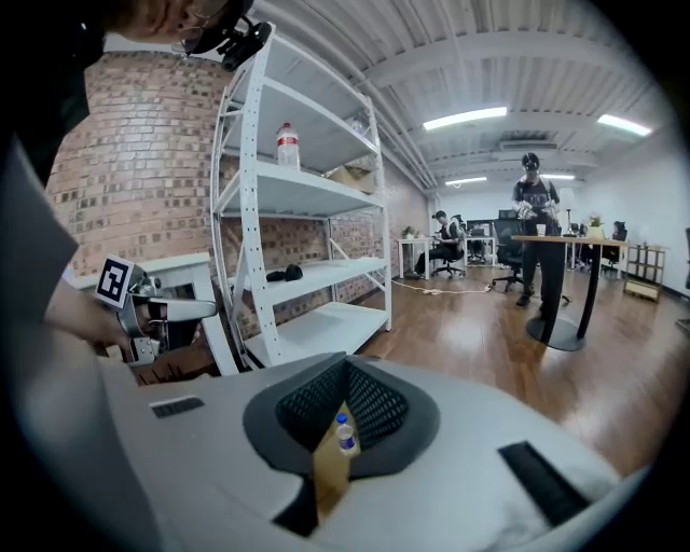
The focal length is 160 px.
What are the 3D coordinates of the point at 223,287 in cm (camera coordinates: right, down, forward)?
(-71.9, 8.9, 82.8)

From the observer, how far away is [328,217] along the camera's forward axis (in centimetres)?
147.5

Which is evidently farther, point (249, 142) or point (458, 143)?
point (458, 143)

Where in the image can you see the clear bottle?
(346,433)

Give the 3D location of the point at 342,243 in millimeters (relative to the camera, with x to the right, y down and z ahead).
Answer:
(-35, -315, 1732)

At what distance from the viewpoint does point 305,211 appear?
119.2 centimetres

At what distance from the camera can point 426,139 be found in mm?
2359

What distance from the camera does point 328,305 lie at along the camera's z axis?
146.5 cm

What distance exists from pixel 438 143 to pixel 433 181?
1573mm

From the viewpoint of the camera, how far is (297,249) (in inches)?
50.72

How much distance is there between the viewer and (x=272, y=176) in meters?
0.46

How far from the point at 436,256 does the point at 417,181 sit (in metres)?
2.79

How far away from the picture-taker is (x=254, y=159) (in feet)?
1.34

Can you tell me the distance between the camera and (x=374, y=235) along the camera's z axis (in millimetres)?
2282

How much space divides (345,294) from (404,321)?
690 millimetres

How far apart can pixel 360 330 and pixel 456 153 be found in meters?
4.58

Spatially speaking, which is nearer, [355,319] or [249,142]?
[249,142]

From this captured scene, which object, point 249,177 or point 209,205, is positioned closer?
point 249,177
